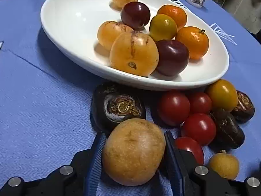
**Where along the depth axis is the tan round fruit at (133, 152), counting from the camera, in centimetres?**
about 9 centimetres

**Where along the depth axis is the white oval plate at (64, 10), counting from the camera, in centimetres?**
about 22 centimetres

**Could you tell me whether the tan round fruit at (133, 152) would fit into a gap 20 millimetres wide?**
no

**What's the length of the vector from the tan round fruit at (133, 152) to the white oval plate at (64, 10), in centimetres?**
about 21 centimetres

